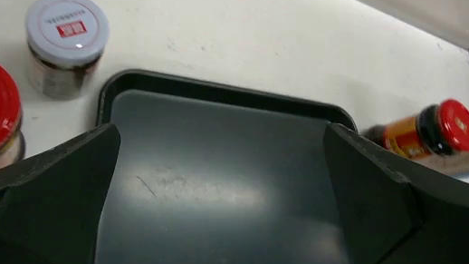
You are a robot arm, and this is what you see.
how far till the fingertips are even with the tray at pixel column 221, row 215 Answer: 58 mm
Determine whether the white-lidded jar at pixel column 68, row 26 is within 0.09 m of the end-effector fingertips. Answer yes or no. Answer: no
